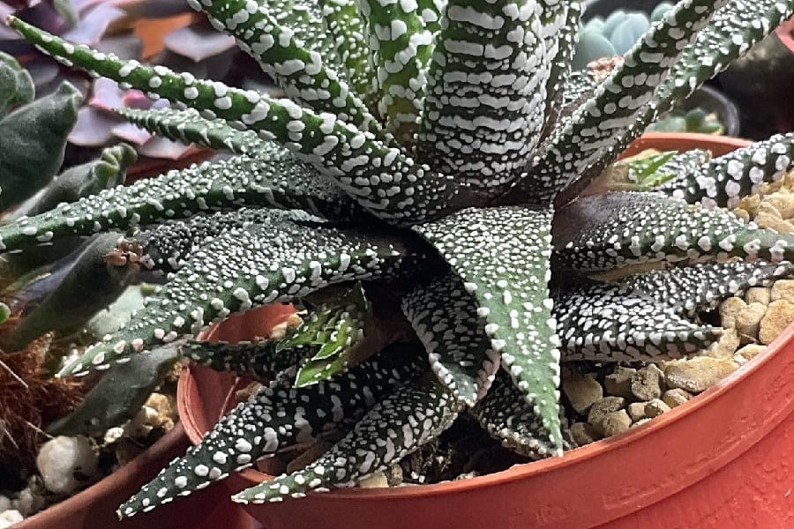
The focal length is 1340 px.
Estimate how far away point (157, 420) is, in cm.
26.1
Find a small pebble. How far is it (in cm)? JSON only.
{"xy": [698, 373], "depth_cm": 20.2}
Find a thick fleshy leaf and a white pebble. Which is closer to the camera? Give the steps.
Thick fleshy leaf: pixel (288, 130), depth: about 18.4 cm
White pebble: pixel (66, 463), depth: about 24.8 cm
Compare the depths: 18.4 < 24.8
Closer to the camera: thick fleshy leaf
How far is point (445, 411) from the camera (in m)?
0.196
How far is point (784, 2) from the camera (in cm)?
20.2
